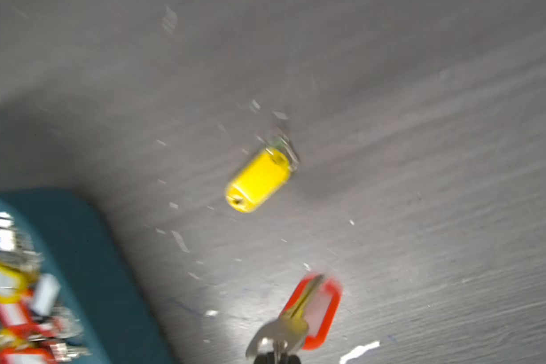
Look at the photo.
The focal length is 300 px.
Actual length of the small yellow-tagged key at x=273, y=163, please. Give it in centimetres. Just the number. 5.5
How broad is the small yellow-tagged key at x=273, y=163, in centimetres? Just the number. 2.4
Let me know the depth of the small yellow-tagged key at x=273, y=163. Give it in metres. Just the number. 0.190
